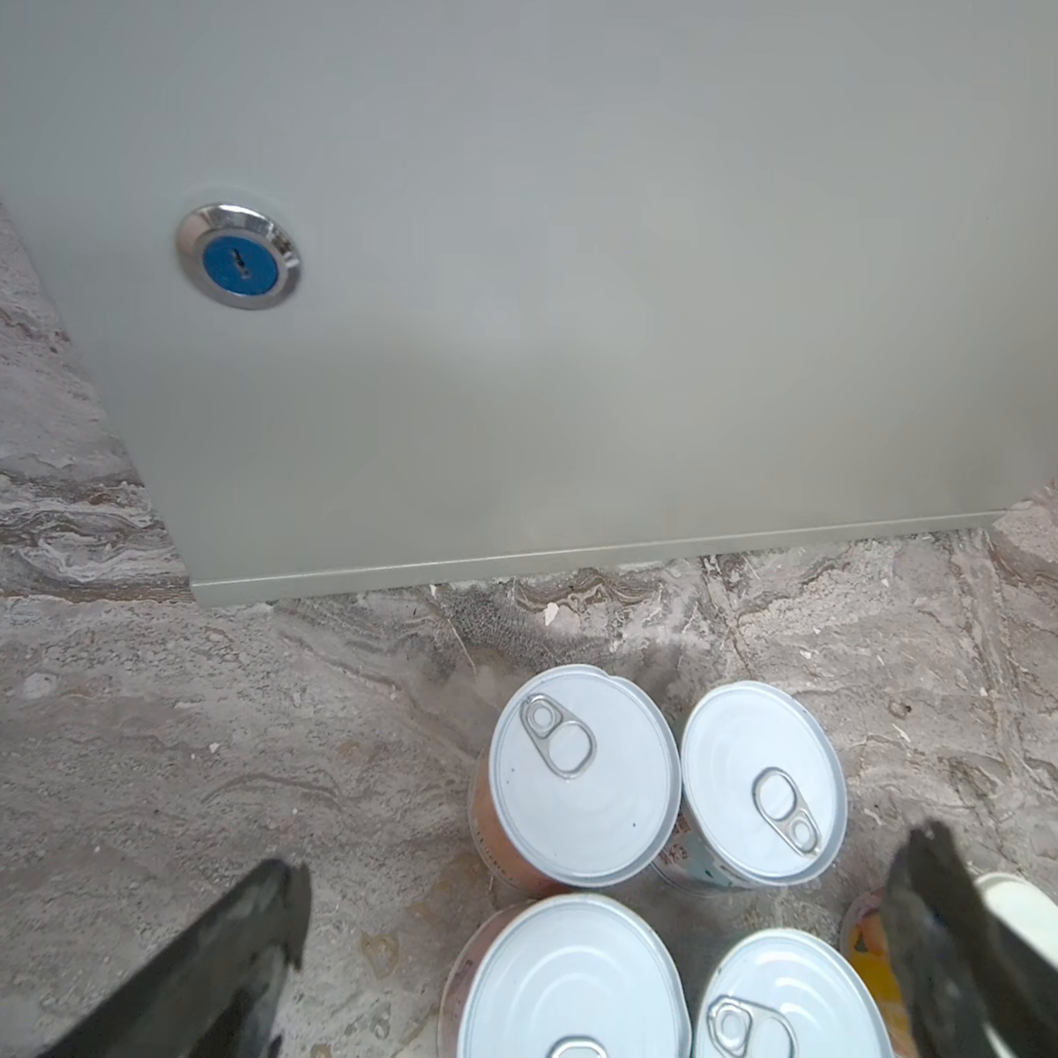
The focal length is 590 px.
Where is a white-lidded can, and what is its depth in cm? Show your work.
Location: (760, 824)
Edges: (740, 887), (783, 691)
Apparent size = sqrt((783 - 740)**2 + (887 - 691)**2) = 201 px
Real size ~ 7.8 cm
Distance = focal length * real size / apparent size = 590 * 7.8 / 201 = 22.9 cm
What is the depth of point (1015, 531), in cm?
47.8
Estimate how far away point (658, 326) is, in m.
0.195
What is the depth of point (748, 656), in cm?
34.4
